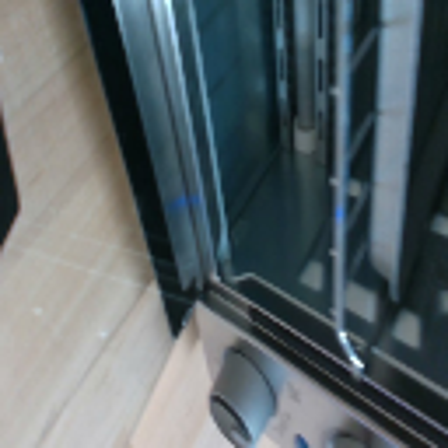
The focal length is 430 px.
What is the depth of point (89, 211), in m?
0.19
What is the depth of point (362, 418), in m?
0.19
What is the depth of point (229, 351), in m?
0.23
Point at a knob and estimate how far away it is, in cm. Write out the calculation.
Location: (246, 390)
Edge pixels: (213, 383), (275, 407)
Span in the image = sqrt((275 - 213)^2 + (407 - 383)^2) = 66 px
True span: about 3.3 cm
Distance = focal length * true span / span in the image = 430 * 3.3 / 66 = 21.5 cm
